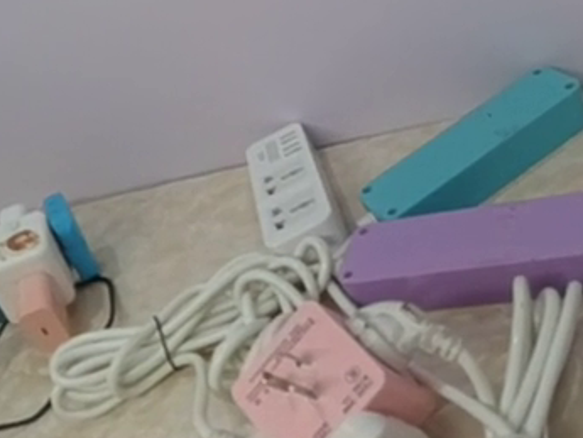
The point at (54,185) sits 82 centimetres from the camera.
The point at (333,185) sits 64 centimetres from the camera.
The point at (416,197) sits 53 centimetres from the camera.
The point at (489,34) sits 58 centimetres from the camera.
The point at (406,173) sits 55 centimetres from the camera.
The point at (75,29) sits 68 centimetres from the camera.
